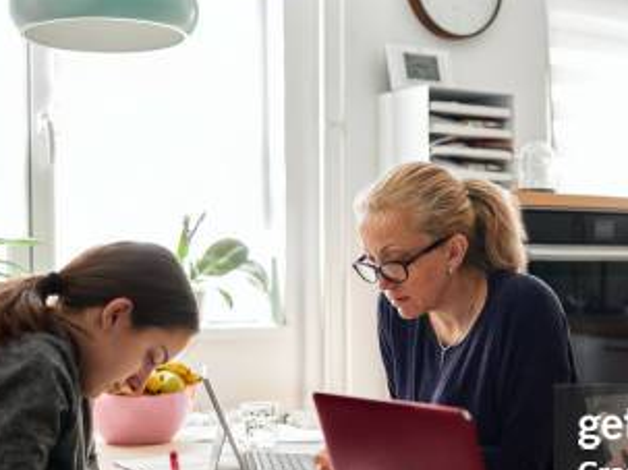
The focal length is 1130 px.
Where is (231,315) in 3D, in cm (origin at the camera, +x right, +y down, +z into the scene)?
(-25, 24, 342)

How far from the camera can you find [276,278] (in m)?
3.42

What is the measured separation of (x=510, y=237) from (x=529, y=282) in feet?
0.45

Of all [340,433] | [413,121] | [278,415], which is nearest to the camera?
[340,433]

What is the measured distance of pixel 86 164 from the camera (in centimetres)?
324

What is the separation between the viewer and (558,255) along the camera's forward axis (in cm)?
333

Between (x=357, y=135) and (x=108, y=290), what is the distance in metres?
1.89

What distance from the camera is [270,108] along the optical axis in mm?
3505

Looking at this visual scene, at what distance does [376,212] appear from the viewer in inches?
86.2

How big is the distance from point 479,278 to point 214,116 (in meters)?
1.45

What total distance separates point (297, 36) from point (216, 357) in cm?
98

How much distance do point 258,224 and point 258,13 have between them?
2.09 feet

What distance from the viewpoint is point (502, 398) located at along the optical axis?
2.02 m

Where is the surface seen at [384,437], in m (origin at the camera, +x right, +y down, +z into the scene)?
(0.09, 0.25, 1.39)

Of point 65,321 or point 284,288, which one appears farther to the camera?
point 284,288

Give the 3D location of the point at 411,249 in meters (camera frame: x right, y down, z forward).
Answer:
(0.18, 0.03, 2.15)

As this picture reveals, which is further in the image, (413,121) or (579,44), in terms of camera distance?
(579,44)

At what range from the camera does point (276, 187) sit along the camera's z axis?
3464 millimetres

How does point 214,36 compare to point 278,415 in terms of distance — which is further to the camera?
point 214,36

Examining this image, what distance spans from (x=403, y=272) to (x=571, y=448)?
46cm

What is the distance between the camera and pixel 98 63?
326cm

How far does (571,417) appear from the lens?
197 centimetres

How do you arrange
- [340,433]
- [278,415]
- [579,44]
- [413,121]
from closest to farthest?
[340,433], [278,415], [413,121], [579,44]
